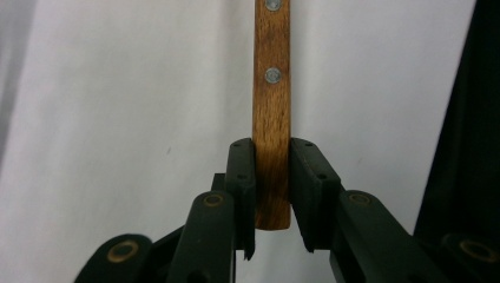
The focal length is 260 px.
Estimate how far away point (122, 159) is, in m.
0.132
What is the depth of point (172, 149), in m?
0.131
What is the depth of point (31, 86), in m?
0.134
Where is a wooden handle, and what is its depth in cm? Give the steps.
Position in the image: (271, 56)
Opposite edges: (252, 114), (289, 114)
Size in the image = 289 - 252 = 37 px
Physical size: about 1.2 cm
Depth = focal length * physical size / size in the image = 260 * 1.2 / 37 = 8.4 cm
